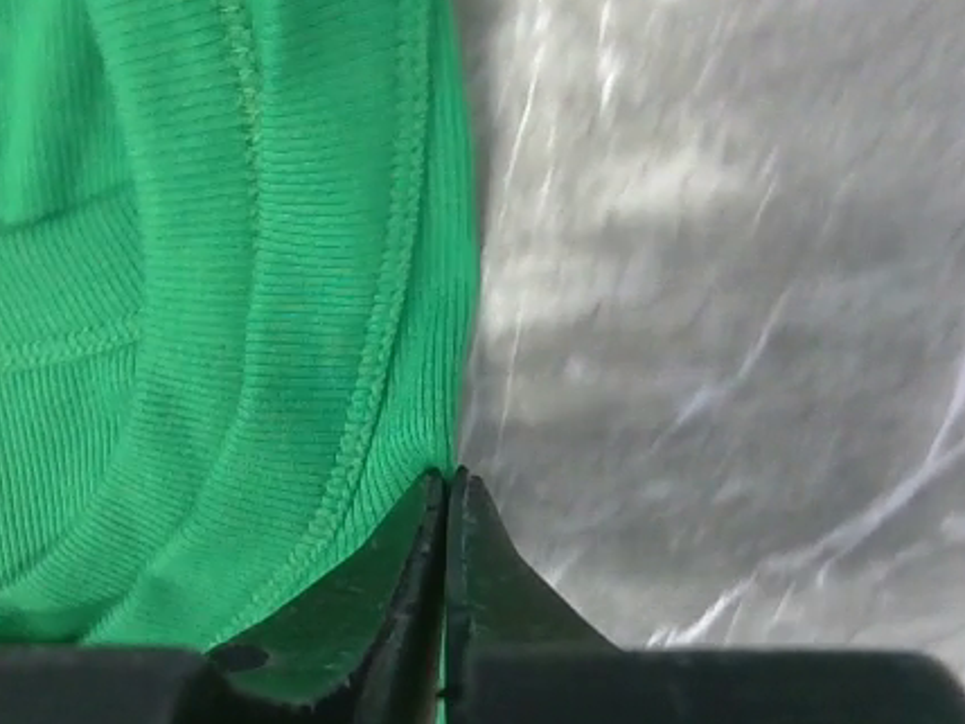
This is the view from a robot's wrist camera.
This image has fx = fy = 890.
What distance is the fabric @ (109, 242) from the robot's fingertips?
Around 7.2 centimeters

